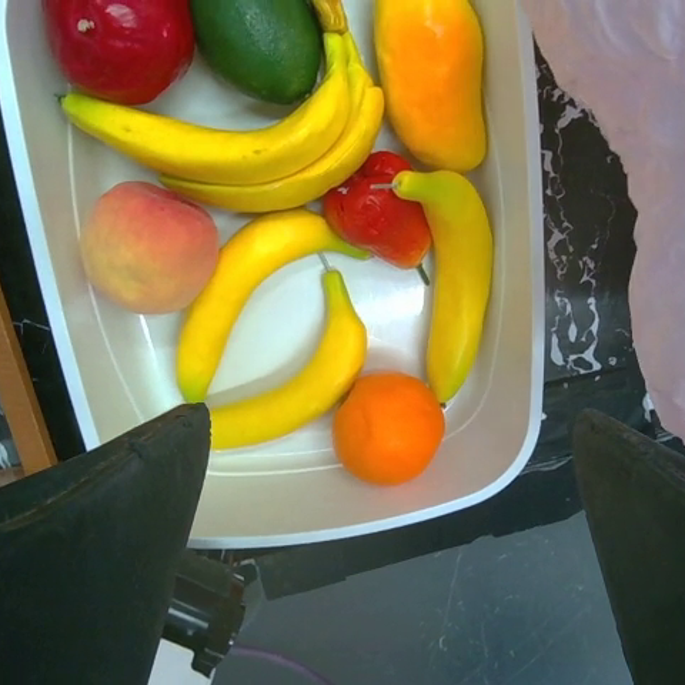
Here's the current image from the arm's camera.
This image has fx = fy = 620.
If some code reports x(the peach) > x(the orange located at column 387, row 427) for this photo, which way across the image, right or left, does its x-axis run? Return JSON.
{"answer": "left"}
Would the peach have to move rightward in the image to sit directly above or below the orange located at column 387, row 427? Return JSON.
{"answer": "yes"}
